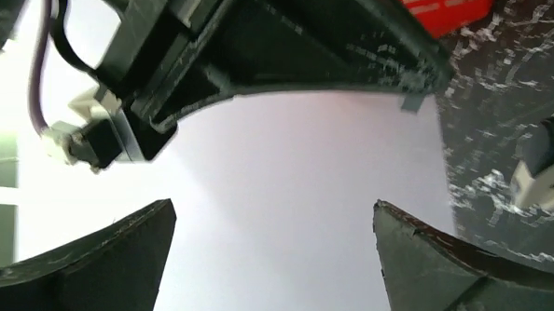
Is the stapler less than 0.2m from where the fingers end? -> nope
